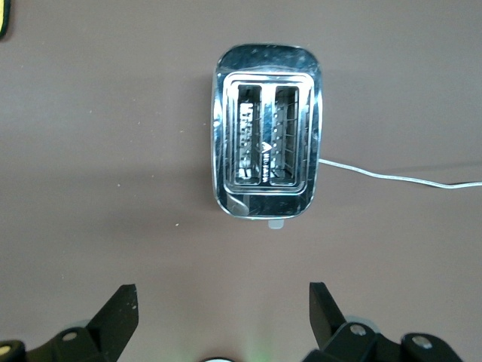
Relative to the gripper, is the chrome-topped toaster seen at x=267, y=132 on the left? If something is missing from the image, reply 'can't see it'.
nope
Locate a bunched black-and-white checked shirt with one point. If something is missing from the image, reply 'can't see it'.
can't see it
